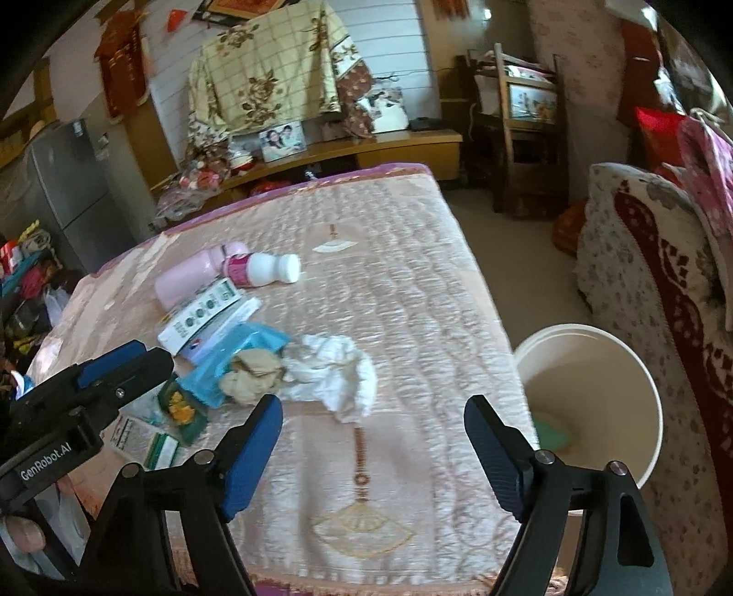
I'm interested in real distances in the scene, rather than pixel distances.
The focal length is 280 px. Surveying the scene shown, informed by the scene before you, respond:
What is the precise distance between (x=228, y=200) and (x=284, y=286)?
1.319 m

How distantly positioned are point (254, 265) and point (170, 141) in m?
1.873

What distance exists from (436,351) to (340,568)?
0.206m

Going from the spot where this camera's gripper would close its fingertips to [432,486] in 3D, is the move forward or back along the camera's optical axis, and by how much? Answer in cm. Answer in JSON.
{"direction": "forward", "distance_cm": 4.9}

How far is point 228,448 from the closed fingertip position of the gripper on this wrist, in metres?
0.070

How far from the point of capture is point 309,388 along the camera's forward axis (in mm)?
237

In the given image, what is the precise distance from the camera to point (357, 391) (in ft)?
0.748

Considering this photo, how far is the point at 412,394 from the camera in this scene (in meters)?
0.235

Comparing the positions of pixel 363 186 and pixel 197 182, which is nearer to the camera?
pixel 363 186

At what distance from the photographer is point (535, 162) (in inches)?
41.18

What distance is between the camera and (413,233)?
0.414 metres

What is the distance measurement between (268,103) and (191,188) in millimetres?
655

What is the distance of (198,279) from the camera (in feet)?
1.238

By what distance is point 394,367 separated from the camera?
258 mm

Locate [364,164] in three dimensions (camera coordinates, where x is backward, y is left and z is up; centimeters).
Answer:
(-128.2, 1.9, 82.3)

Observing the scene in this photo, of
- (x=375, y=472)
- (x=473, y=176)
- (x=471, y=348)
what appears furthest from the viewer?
(x=473, y=176)

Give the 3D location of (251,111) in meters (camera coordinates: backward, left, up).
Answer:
(-1.167, 0.670, 1.222)

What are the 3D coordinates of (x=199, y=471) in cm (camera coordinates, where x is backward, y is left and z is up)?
(-6.4, 4.9, -4.3)

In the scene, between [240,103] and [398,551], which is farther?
[240,103]

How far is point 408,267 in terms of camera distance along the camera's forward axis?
0.356m

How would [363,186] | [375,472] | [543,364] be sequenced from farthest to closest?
1. [363,186]
2. [543,364]
3. [375,472]

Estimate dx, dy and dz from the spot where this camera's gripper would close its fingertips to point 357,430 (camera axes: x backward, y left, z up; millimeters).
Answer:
(-92, 10, -50)

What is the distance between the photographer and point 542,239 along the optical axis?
1.096 m

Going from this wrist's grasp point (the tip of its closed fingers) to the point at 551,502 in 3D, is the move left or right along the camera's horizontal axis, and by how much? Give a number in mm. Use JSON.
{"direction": "right", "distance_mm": 45}

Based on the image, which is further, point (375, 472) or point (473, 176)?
point (473, 176)

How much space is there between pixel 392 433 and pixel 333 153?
4.727ft

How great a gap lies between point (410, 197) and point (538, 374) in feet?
1.319
